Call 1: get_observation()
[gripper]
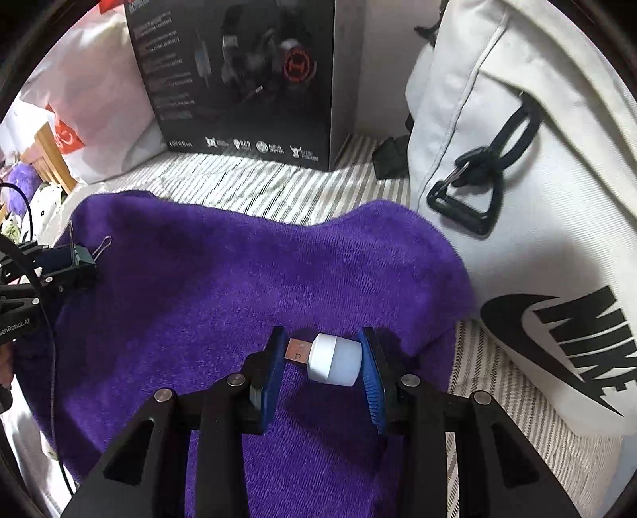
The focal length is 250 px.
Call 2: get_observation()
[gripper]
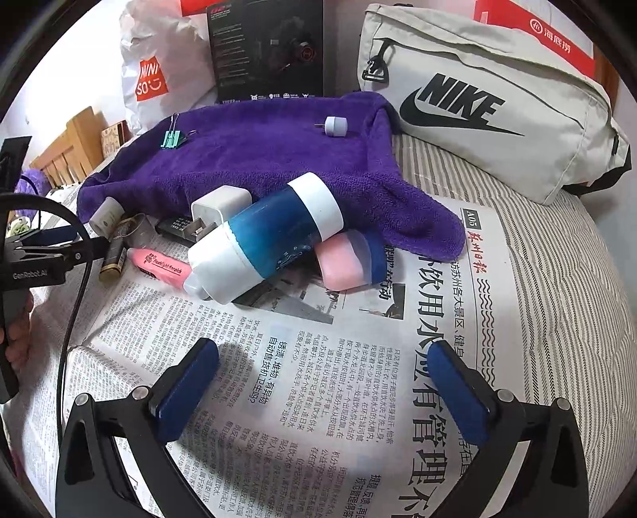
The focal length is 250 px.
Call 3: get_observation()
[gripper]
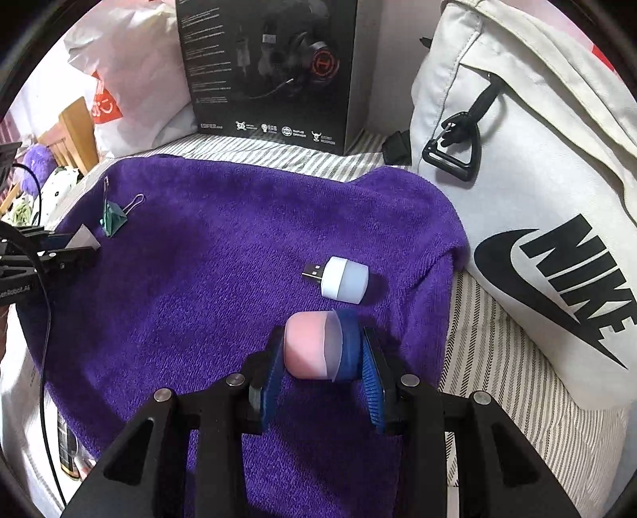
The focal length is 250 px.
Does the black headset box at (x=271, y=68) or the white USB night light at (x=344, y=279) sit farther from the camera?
The black headset box.
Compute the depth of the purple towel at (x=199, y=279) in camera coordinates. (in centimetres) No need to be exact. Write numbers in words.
Fifteen centimetres.
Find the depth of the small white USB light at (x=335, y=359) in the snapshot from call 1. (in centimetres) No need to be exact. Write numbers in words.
Ten centimetres.
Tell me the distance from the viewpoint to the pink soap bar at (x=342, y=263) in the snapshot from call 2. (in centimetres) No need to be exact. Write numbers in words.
Twelve centimetres.
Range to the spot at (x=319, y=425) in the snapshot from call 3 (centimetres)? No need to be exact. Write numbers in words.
Ten centimetres.
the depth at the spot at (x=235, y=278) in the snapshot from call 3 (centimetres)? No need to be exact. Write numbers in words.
Fifteen centimetres.
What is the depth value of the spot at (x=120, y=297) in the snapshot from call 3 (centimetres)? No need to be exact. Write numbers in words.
Thirteen centimetres.
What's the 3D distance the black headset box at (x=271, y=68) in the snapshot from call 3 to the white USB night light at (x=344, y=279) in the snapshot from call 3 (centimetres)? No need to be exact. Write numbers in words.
Twenty-one centimetres.
